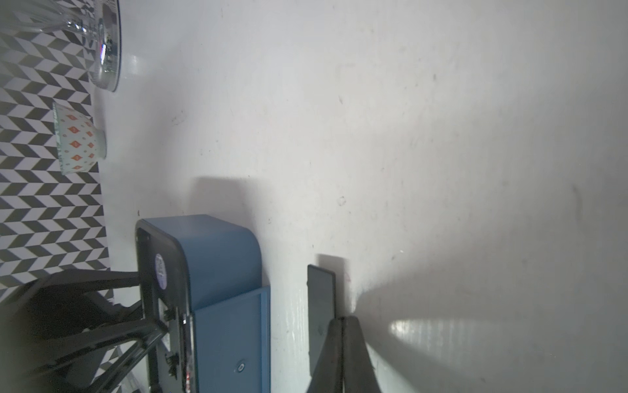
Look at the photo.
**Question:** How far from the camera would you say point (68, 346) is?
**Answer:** About 13.0 centimeters from the camera.

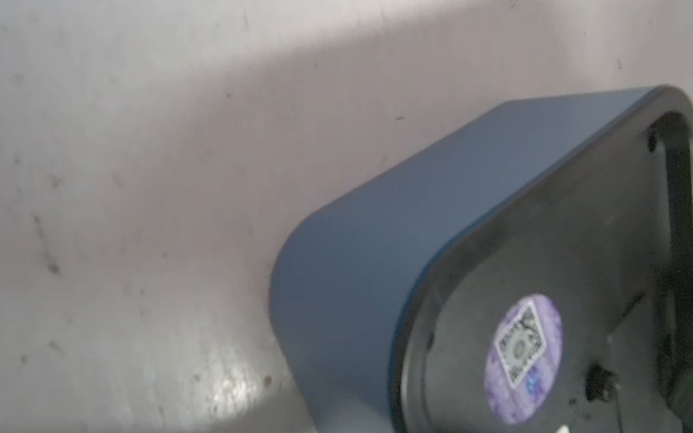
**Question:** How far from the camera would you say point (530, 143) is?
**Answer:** About 9.6 centimeters from the camera.

